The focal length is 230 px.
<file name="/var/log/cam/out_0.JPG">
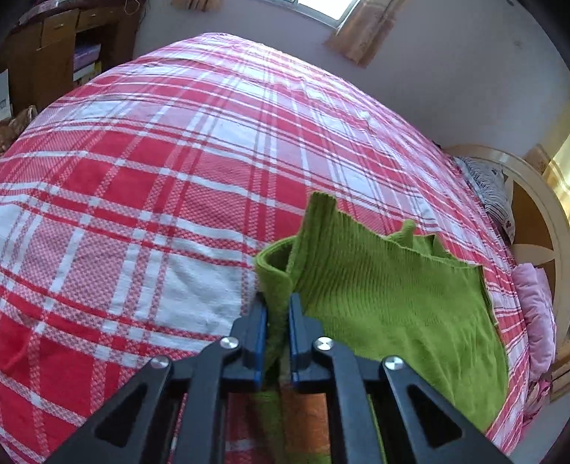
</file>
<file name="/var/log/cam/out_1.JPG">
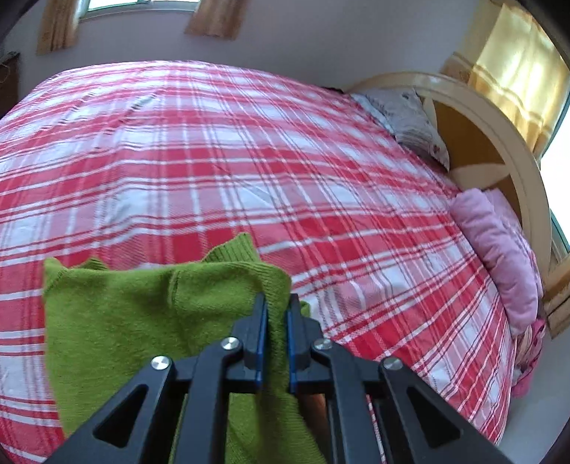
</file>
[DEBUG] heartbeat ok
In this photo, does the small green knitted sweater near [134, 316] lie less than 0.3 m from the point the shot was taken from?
yes
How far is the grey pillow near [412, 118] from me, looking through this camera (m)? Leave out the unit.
0.899
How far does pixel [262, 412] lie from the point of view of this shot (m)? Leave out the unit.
0.085
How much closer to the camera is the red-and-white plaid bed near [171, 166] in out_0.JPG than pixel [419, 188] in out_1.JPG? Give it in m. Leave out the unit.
0.458
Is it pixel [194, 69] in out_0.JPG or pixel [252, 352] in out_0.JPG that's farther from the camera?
pixel [194, 69] in out_0.JPG
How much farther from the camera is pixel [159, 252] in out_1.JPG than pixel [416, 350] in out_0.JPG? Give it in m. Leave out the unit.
0.051
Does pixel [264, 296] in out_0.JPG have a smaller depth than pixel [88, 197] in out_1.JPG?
yes
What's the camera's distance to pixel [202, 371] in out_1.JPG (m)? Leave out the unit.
0.060
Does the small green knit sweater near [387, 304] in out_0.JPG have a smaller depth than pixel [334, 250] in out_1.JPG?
yes
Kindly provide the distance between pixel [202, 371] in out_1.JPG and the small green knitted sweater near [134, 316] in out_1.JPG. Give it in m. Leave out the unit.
0.123
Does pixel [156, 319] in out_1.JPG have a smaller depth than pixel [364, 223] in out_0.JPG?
yes
